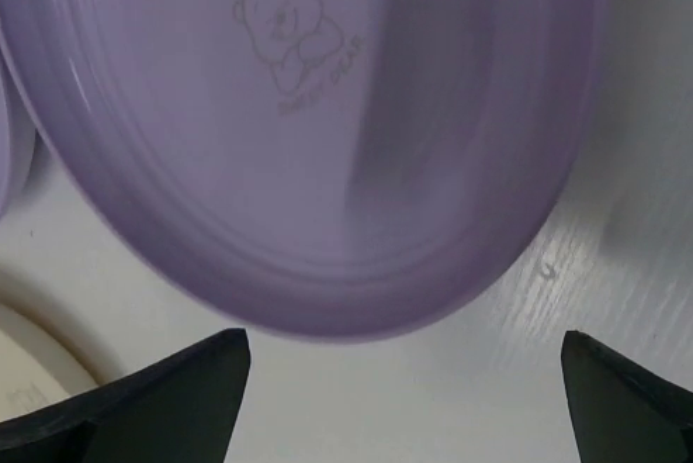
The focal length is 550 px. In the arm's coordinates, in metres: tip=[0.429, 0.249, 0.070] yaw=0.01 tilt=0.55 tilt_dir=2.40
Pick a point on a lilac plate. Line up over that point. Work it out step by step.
Lilac plate: at (314, 127)
Spot straight below the gripper: (450, 289)
Gap right in the picture ≈ -0.059 m
Gap up in the picture ≈ 0.042 m
Picture right, in the arm's axes = (cos(yaw), sin(yaw)) = (cos(0.01), sin(0.01)) = (1.000, 0.010)
Picture up, in the arm's axes = (-sin(yaw), cos(yaw)) = (-0.010, 1.000)
Move = gap right × picture right + gap up × picture up = -0.059 × (1.000, 0.010) + 0.042 × (-0.010, 1.000) = (-0.059, 0.041) m
New position = tip + move = (0.429, 0.249) + (-0.059, 0.041) = (0.370, 0.290) m
Distance to move = √((-0.059)² + 0.041²) = 0.072 m
Lined up before moving (within 0.02 m)? 0.072 ≥ 0.02, so no
